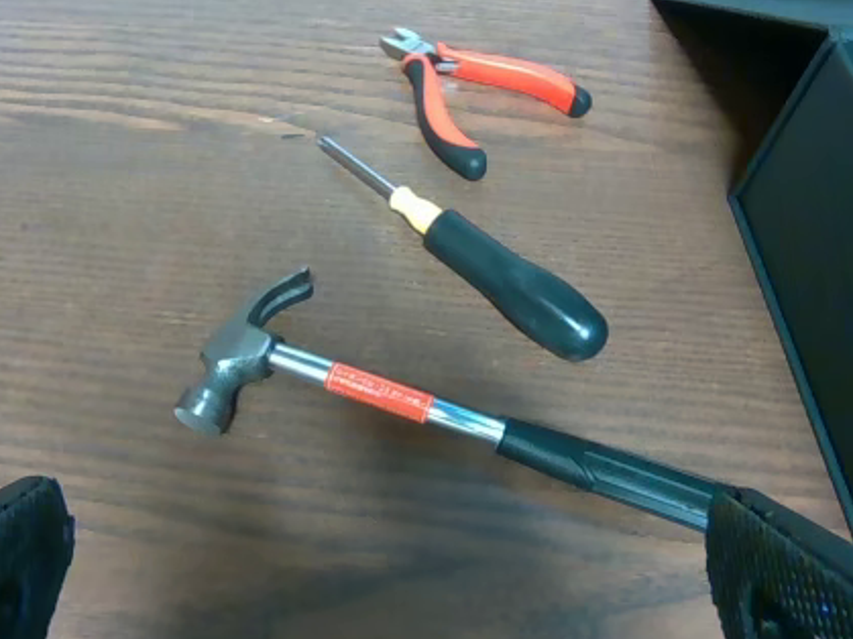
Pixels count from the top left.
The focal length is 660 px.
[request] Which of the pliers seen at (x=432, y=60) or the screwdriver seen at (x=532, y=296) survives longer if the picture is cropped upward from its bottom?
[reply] the pliers
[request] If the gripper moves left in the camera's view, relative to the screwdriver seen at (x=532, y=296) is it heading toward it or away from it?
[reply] away from it
